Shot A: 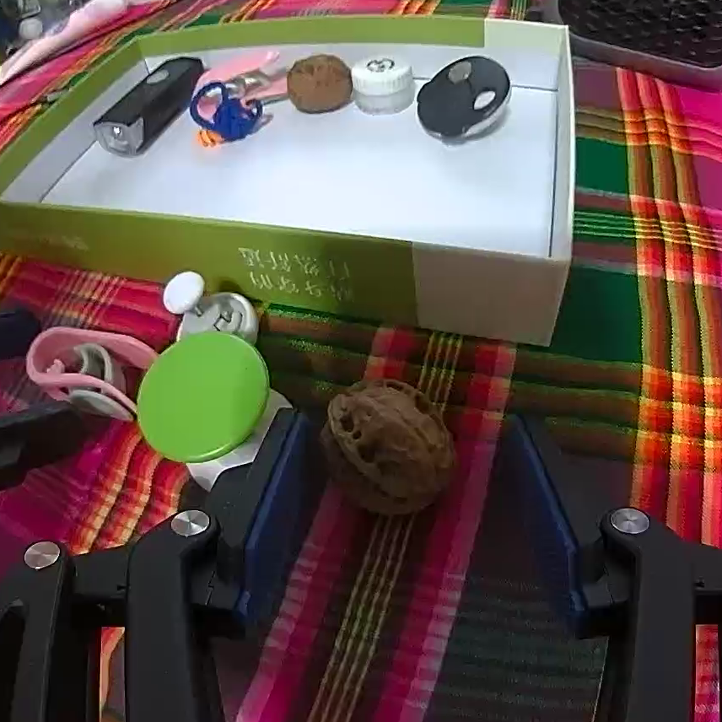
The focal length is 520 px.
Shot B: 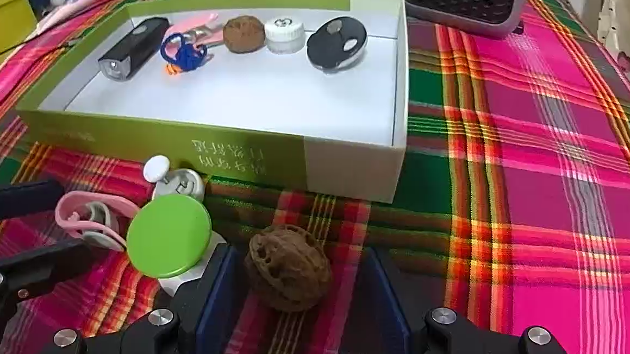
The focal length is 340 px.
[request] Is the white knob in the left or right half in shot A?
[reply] left
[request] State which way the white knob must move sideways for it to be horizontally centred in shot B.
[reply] right
